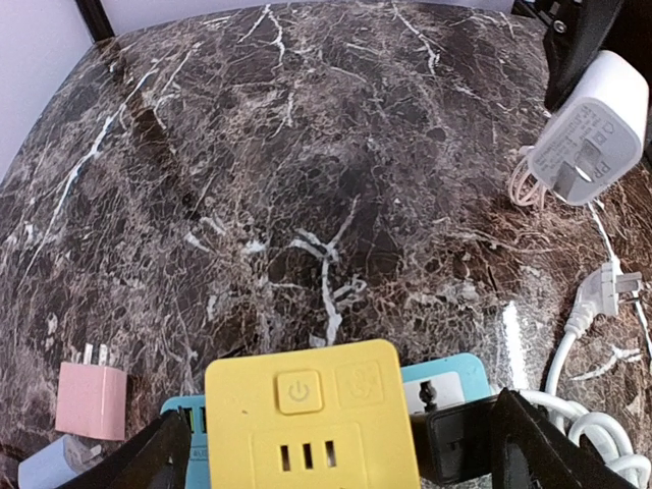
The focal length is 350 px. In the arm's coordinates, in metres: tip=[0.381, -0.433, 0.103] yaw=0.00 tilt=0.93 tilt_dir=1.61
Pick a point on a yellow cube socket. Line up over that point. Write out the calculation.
Yellow cube socket: at (311, 418)
Where the gripper would land: (325, 431)
Error right in the image ≈ -0.004 m
Error up in the image ≈ 0.004 m
Image right, in the arm's axes = (cos(yaw), sin(yaw)) = (cos(0.00), sin(0.00)) = (1.000, 0.000)
Image up, in the arm's axes = (-sin(yaw), cos(yaw)) = (0.000, 1.000)
Move = error right × image right + error up × image up = -0.004 × (1.000, 0.000) + 0.004 × (0.000, 1.000) = (-0.004, 0.004) m
Goal = tip + move = (0.381, -0.433) + (-0.004, 0.004) = (0.377, -0.429) m
Length of the move = √((-0.004)² + 0.004²) = 0.006 m
Lined up before the move (within 0.02 m)? 0.006 < 0.02, so yes
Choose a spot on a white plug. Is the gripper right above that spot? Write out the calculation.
White plug: at (592, 142)
Where the gripper would land: (325, 431)
Error right in the image ≈ 0.082 m
Error up in the image ≈ 0.066 m
Image right, in the arm's axes = (cos(yaw), sin(yaw)) = (cos(0.00), sin(0.00)) = (1.000, 0.000)
Image up, in the arm's axes = (-sin(yaw), cos(yaw)) = (0.000, 1.000)
Move = error right × image right + error up × image up = 0.082 × (1.000, 0.000) + 0.066 × (0.000, 1.000) = (0.082, 0.066) m
Goal = tip + move = (0.381, -0.433) + (0.082, 0.066) = (0.463, -0.367) m
Length of the move = √(0.082² + 0.066²) = 0.105 m
Lined up (within 0.02 m)? 0.105 ≥ 0.02, so no
